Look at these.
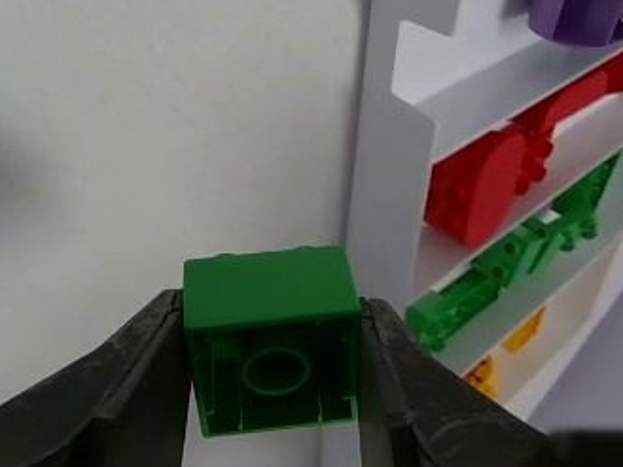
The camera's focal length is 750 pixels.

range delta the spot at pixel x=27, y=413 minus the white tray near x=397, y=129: -19.5 centimetres.
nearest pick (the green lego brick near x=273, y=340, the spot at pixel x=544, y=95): The green lego brick near x=273, y=340.
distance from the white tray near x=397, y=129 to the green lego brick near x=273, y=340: 15.9 centimetres.
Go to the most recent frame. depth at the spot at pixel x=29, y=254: 21.4 centimetres.
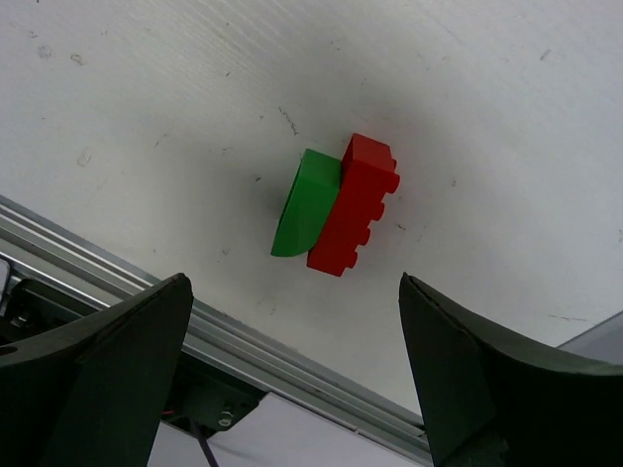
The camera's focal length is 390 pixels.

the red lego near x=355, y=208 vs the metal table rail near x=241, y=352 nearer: The red lego.
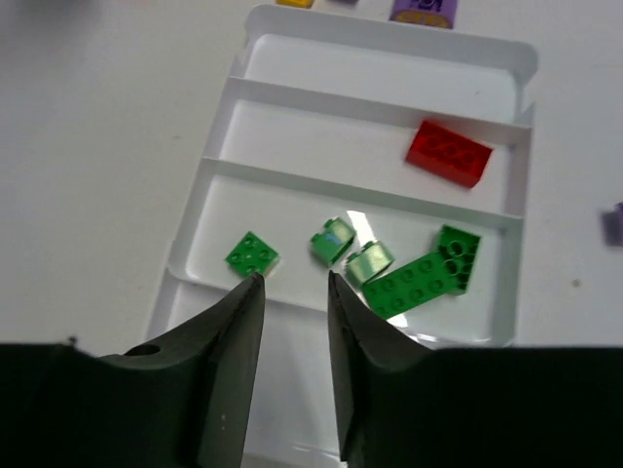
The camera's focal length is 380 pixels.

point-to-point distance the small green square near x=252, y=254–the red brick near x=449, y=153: 18.7 centimetres.
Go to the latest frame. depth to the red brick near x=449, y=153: 32.5 centimetres.
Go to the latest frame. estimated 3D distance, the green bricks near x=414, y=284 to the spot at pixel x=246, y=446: 17.9 centimetres.
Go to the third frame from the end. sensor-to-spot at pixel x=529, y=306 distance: 48.5 centimetres.
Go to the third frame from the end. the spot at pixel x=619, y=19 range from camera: 32.5 centimetres.
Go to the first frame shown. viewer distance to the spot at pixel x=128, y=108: 21.2 centimetres.
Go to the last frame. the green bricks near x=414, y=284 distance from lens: 28.8 centimetres.
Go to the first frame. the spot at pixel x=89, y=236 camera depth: 22.7 centimetres.
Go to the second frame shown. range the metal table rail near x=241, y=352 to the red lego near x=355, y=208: 17.7 centimetres.
